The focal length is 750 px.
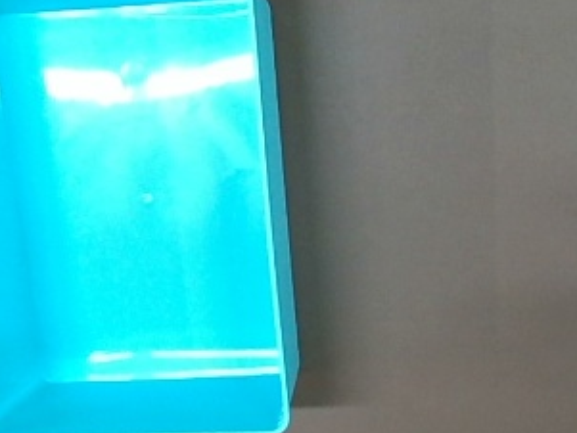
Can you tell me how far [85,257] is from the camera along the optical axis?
640 millimetres

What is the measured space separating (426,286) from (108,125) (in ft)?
0.930

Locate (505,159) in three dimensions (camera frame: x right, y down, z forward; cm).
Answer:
(16.9, -4.4, 56.7)

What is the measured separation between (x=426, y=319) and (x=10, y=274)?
0.336 meters

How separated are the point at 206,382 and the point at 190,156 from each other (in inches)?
7.30

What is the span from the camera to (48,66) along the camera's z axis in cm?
62.4

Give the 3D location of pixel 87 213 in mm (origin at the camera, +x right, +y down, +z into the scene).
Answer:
(-160, -1, 634)

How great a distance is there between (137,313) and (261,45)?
253mm

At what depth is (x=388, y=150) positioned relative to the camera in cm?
58.2

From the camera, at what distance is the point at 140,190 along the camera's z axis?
2.046 feet

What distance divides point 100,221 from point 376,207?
0.738 feet

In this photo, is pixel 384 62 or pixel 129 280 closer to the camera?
pixel 384 62

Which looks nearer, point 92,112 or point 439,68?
point 439,68

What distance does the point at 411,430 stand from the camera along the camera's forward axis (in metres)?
0.608

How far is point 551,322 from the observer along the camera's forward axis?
575 millimetres

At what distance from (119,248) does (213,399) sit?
0.484 feet

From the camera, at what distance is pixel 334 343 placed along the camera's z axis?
24.02 inches

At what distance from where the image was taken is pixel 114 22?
2.001 feet

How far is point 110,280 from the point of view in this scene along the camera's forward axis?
2.096ft

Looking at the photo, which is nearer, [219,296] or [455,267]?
[455,267]

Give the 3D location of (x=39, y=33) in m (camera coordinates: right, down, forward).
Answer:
(-0.190, -0.141, 0.621)
